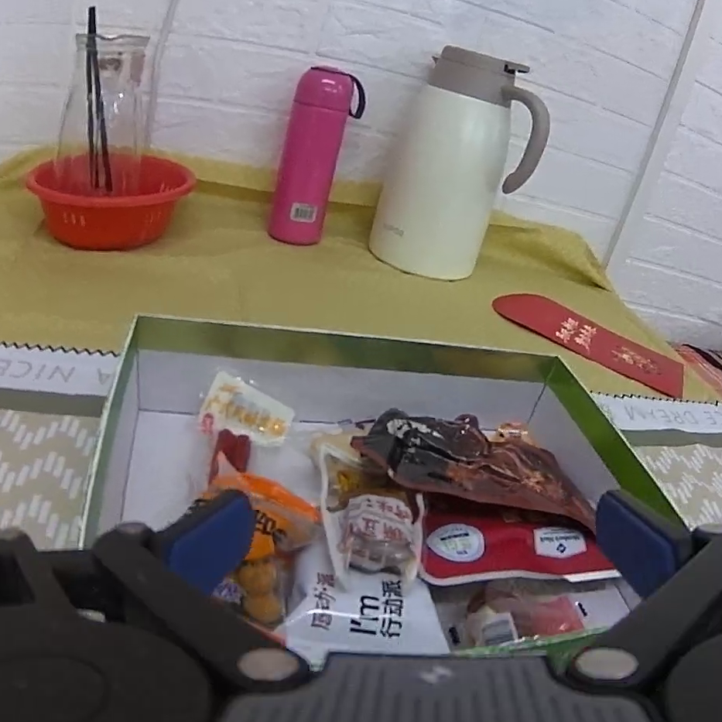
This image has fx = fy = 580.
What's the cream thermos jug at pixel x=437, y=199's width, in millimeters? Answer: approximately 139 millimeters
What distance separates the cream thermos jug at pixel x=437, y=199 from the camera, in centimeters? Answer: approximately 61.1 centimeters
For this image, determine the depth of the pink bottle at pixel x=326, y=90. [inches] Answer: approximately 21.8 inches
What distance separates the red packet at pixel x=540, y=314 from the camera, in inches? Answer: approximately 25.1 inches
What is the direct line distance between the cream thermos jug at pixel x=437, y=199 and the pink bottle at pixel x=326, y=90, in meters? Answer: approximately 0.170 meters
